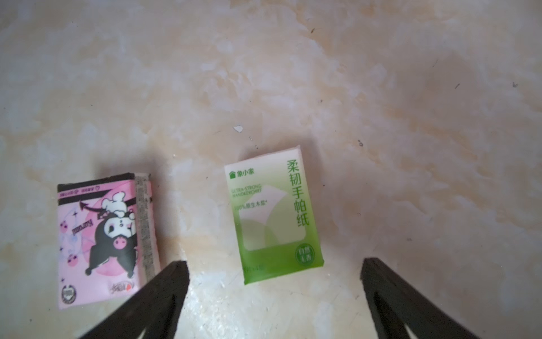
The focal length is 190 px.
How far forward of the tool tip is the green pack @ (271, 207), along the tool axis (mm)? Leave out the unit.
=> 36
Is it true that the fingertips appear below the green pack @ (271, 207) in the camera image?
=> yes
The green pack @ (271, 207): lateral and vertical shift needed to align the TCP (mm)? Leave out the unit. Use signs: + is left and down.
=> 1, -11
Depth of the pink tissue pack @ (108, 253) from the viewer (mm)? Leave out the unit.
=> 120
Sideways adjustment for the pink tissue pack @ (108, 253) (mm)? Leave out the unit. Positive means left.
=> 104
